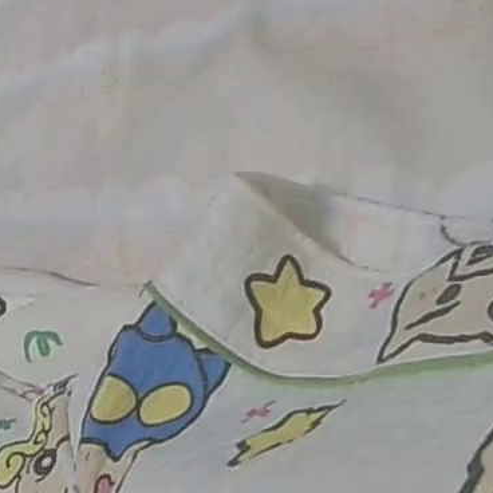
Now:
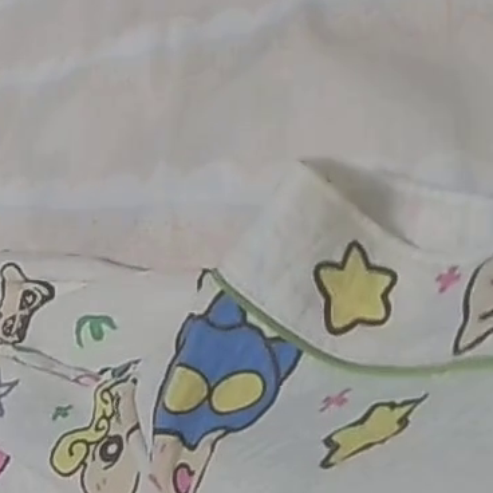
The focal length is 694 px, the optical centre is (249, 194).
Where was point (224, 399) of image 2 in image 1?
[152, 411]
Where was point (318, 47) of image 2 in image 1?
[261, 58]
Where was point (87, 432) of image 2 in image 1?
[26, 444]
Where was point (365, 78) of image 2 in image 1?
[305, 90]
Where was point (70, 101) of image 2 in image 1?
[26, 113]
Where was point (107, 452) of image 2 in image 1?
[42, 464]
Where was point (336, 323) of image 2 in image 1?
[266, 336]
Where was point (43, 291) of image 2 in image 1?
out of view
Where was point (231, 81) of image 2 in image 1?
[177, 93]
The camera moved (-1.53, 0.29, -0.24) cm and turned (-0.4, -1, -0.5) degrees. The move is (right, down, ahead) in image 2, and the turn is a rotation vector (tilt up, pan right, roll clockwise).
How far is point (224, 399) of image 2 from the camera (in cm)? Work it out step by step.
Match in image 1: (152, 411)
Lens distortion: too large to triangulate
Estimated depth ≈ 17.2 cm
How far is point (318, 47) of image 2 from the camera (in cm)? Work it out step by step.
Match in image 1: (261, 58)
Lens distortion: small
Without the rotation = (261, 58) rotated by (0.4, 1, 0.5) degrees = (274, 53)
Shift in x = 274 − 318 = -44 px
Pixels from centre = 274 − 249 = 25 px
Depth = (focal length × move right − pixels from centre × move ahead) / shift = (694 × (-1.53) − 25 × (-0.24)) / (-44) = (-1061.82 − (-6)) / (-44) = -1055.82 / (-44) = 24.0 cm
